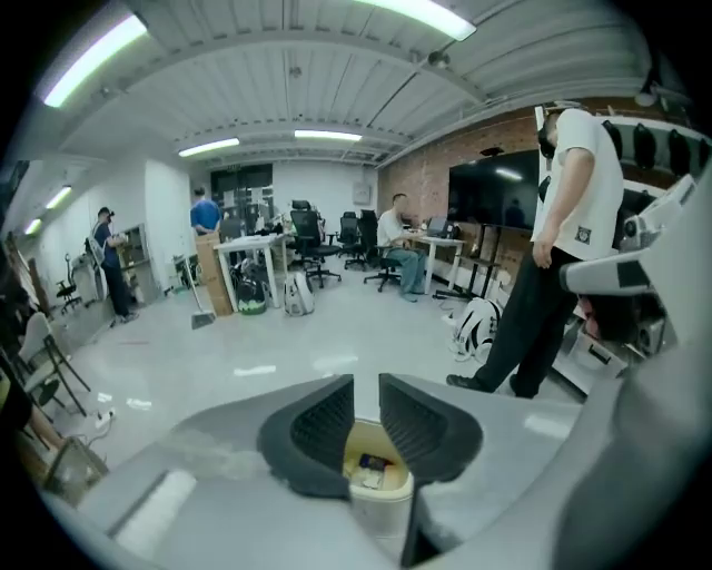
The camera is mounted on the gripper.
1. How far are the spot at <239, 372> and the spot at <413, 146> from each other? (Unit: feet)
14
2. what depth is the spot at <292, 281> at
(Unit: feet)
5
3. What is the true 3D distance from the spot at <394, 143> to the spot at <354, 150>? (Unit: feet)
3
